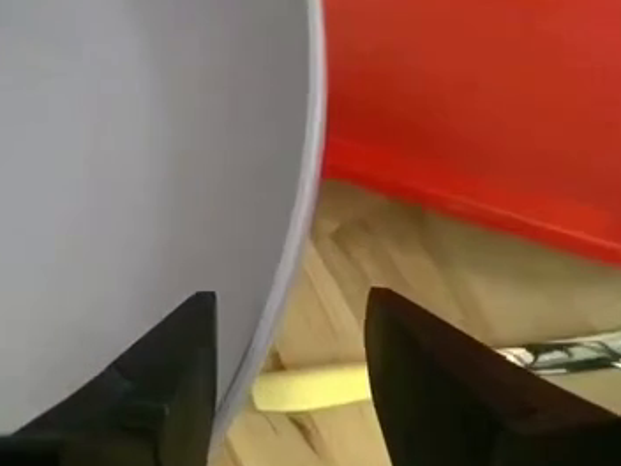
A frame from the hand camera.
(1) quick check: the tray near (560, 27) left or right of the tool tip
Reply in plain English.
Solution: Going by the photo, right.
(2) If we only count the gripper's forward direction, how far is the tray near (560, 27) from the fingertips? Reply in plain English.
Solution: 0.169 m along the approach axis.
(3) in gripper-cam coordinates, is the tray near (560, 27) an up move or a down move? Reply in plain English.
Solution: Head up to aim at the tray near (560, 27).
